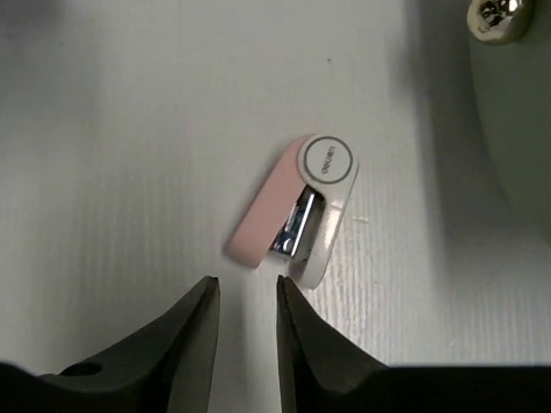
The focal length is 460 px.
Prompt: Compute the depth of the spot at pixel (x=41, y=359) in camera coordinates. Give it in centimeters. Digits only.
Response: 19.5

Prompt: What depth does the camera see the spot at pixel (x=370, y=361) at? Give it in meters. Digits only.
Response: 0.082

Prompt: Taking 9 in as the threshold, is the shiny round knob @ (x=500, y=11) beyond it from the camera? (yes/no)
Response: no

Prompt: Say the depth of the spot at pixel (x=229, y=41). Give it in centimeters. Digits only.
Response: 22.8

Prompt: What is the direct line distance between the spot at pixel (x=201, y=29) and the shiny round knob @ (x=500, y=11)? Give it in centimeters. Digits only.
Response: 13.3

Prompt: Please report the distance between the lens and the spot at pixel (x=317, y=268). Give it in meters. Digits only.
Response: 0.189

